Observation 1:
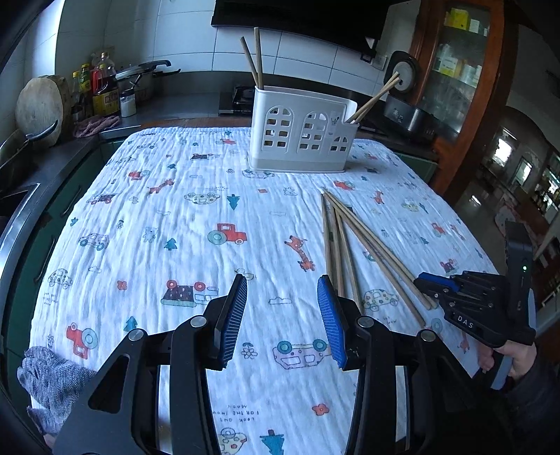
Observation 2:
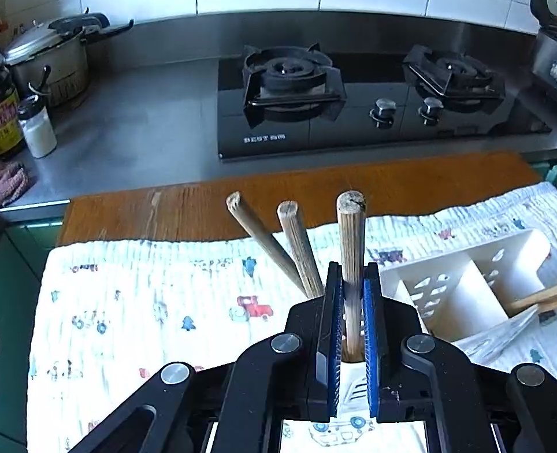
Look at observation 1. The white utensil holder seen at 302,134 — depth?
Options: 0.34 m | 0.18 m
0.34 m
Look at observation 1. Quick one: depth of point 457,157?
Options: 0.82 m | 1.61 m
0.82 m
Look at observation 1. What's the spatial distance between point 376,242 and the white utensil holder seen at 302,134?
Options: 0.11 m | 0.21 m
0.21 m
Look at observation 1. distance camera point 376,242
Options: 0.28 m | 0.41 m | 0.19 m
0.28 m
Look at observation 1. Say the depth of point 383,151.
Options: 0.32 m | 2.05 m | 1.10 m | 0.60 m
0.60 m
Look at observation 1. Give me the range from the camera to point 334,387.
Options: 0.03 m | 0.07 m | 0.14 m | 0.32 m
0.14 m
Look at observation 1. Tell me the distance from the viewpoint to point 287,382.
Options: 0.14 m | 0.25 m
0.14 m
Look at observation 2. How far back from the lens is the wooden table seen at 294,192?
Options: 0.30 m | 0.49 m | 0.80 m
0.49 m
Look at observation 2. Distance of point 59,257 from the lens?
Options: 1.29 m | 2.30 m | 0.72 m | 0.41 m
0.41 m
